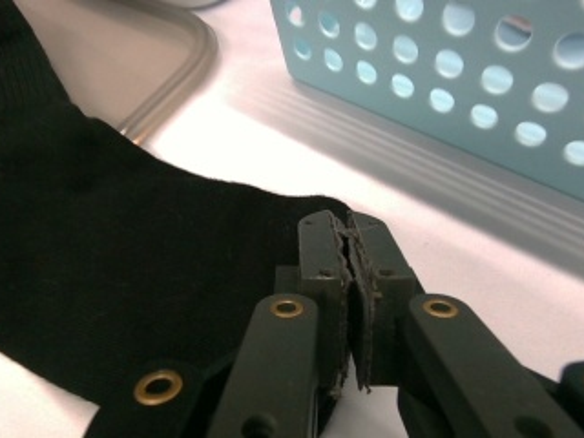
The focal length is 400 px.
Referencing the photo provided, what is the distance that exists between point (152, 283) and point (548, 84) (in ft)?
0.44

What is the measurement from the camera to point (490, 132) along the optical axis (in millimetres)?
130

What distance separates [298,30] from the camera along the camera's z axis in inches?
5.93

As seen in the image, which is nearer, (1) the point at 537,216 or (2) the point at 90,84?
(1) the point at 537,216

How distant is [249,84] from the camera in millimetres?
185

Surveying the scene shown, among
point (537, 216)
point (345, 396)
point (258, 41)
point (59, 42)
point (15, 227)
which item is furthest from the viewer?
point (59, 42)

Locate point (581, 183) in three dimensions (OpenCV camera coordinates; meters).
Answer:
(0.092, -0.011, 0.123)

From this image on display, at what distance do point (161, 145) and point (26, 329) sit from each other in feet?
0.28

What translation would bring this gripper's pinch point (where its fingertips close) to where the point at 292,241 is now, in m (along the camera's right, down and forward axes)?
(-0.012, 0.001, 0.013)

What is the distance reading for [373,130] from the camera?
0.16 metres

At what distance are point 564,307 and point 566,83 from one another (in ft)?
0.21

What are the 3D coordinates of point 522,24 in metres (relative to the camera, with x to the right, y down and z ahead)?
(0.058, -0.049, 0.097)

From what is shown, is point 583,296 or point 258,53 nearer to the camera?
point 583,296

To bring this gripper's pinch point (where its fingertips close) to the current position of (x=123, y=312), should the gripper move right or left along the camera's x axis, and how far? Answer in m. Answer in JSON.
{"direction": "left", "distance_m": 0.068}

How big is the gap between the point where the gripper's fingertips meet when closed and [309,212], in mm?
23

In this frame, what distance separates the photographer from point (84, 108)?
0.19 metres

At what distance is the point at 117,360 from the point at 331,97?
129 mm

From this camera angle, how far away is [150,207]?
0.499 feet

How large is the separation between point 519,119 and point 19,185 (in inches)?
7.39

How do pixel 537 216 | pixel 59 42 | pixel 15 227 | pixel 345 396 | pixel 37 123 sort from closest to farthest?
pixel 345 396 → pixel 537 216 → pixel 15 227 → pixel 37 123 → pixel 59 42

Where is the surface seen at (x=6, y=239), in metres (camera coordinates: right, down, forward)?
(-0.108, 0.008, 0.152)

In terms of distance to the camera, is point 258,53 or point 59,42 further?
point 59,42

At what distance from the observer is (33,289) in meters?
0.14

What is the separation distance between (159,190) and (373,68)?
0.09 meters

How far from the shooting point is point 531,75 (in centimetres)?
10.6

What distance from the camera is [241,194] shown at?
14.9 centimetres

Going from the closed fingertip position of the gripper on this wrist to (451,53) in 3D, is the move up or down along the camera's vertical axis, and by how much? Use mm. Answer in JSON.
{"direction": "up", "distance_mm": 56}
